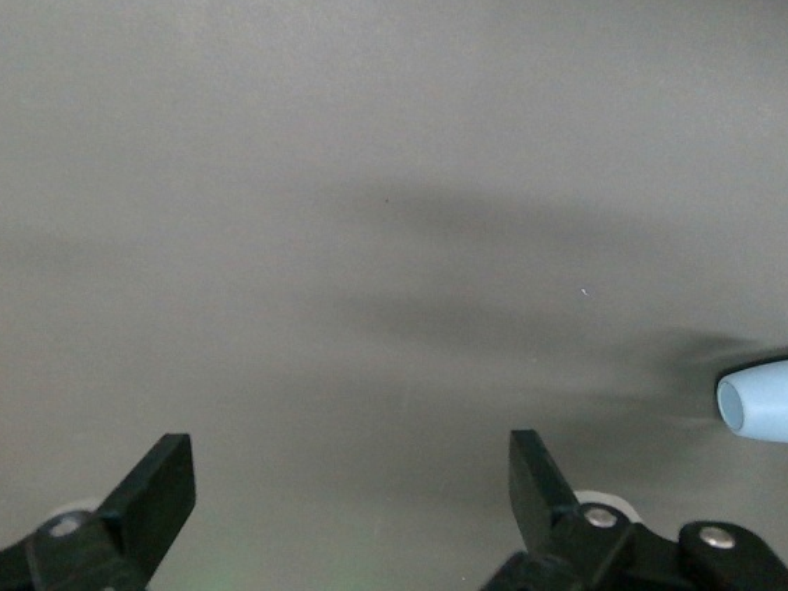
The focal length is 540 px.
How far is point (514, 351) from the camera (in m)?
0.489
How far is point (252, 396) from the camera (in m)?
0.496
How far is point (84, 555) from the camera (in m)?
0.097
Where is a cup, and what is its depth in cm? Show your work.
Position in the image: (781, 398)
Edges: (773, 362), (773, 442)
Span in the image = 442 - 362 = 80 px
Physical span ~ 6.9 cm
Distance = focal length * physical span / span in the image = 540 * 6.9 / 80 = 46.6 cm
